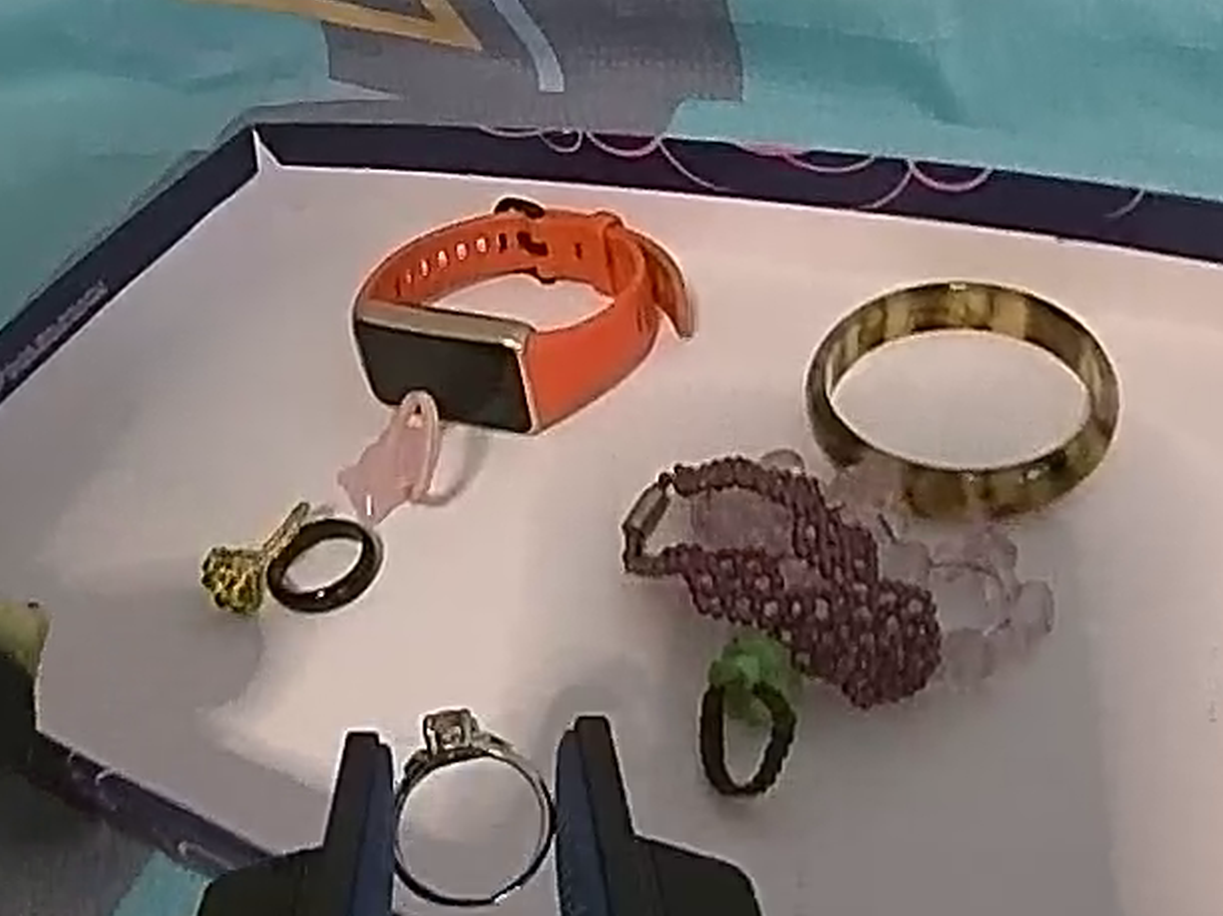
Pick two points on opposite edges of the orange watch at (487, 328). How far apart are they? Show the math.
True size ≈ 6.9 cm
Edge pixels: (371, 387), (657, 244)
Apparent size = sqrt((657 - 371)^2 + (387 - 244)^2) = 320 px
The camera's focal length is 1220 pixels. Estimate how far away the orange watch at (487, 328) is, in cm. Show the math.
Depth = focal length * true size / apparent size = 1220 * 6.9 / 320 = 26.3 cm
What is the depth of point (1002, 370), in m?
0.230
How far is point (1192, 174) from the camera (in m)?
0.276
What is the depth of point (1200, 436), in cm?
20.4
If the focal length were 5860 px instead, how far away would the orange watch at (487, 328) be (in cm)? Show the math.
Depth = focal length * true size / apparent size = 5860 * 6.9 / 320 = 126.4 cm
